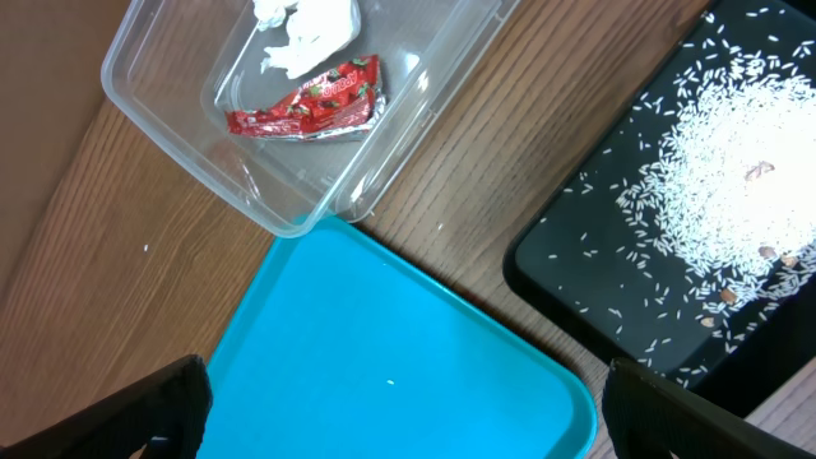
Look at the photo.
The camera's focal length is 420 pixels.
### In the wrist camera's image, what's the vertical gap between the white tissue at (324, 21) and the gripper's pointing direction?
Estimate: 0.084 metres up.

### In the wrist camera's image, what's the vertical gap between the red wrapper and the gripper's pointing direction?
Estimate: 0.020 metres up.

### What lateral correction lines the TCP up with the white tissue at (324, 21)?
0.062 metres left to line up with the white tissue at (324, 21).

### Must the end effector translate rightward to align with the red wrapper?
no

